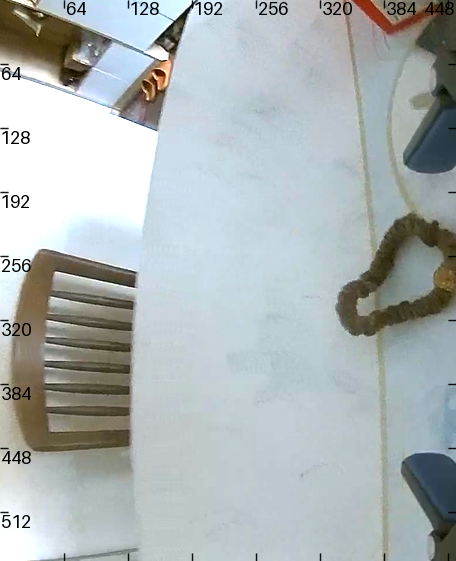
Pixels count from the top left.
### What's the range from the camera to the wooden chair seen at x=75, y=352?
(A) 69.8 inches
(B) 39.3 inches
B

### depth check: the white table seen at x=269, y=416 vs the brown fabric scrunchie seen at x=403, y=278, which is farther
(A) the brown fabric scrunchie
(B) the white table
B

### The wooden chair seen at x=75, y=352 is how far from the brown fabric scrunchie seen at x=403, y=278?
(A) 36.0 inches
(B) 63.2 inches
A

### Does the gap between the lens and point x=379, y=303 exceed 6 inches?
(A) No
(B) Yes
B

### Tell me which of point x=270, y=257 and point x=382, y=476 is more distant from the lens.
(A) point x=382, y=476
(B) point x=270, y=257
B

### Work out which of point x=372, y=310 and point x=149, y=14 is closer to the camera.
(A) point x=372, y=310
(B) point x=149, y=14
A

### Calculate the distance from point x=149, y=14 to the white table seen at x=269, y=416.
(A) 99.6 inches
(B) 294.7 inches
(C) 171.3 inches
A

